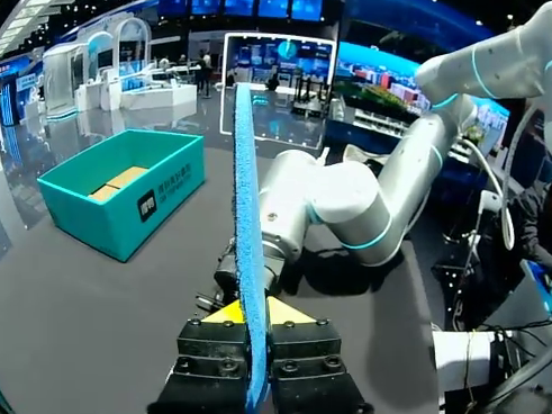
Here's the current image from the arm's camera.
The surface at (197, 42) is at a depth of 5.06 m.
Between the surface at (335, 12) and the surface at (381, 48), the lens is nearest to the surface at (381, 48).
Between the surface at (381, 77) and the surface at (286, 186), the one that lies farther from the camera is the surface at (381, 77).
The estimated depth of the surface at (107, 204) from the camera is 0.32 m.
